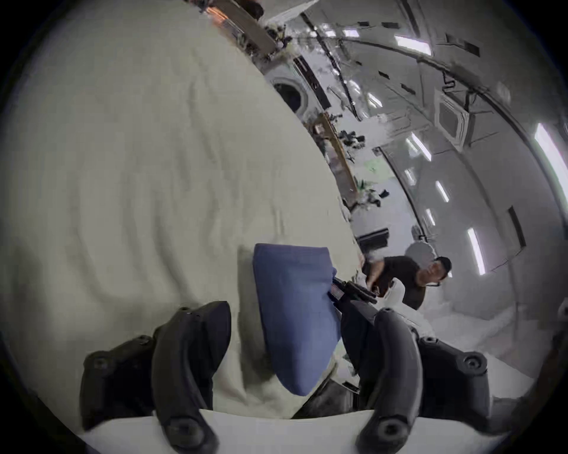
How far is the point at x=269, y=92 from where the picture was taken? 47.4 centimeters
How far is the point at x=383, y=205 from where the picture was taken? 496.6 centimeters
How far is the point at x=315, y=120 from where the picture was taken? 145.5 centimeters
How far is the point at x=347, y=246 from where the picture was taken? 75.1 centimeters
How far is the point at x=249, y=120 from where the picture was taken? 25.1 centimeters
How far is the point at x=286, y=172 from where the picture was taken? 32.3 centimeters
